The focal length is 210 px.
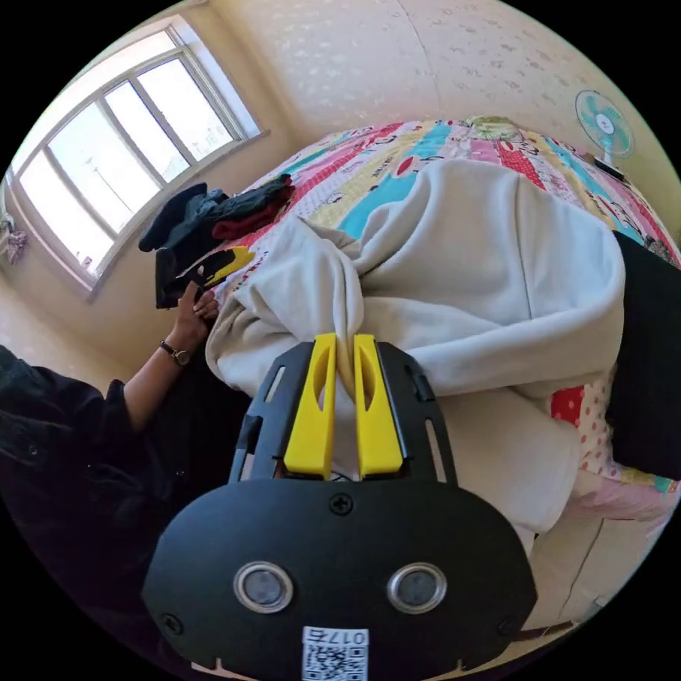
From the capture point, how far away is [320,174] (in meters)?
0.644

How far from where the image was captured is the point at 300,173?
0.750 metres

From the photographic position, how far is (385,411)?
0.075 meters

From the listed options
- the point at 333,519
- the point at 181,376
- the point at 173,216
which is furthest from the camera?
the point at 173,216

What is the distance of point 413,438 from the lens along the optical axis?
65 mm

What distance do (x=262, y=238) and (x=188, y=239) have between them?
1.074ft

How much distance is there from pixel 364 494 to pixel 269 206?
0.690 m

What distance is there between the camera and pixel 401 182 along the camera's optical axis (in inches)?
17.18

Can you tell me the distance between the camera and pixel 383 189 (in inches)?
17.13

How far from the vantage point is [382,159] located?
1.812 ft

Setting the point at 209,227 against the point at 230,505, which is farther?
the point at 209,227

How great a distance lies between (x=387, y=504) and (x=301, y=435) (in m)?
0.036

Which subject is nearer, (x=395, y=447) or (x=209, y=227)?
(x=395, y=447)

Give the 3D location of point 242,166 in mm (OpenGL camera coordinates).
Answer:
(-772, 1372, -1209)

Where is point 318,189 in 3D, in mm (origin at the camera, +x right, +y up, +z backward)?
(-67, 465, -550)

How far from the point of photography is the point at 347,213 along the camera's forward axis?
411 millimetres

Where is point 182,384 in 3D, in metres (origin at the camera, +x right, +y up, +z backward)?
(-0.299, -0.084, -0.328)

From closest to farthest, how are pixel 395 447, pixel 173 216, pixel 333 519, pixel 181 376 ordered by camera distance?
pixel 333 519, pixel 395 447, pixel 181 376, pixel 173 216

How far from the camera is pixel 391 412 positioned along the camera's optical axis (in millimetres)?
75

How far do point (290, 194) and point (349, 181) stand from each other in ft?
0.742

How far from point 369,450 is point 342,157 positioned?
105.0 centimetres

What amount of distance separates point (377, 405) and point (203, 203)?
866 millimetres

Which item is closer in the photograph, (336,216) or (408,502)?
(408,502)
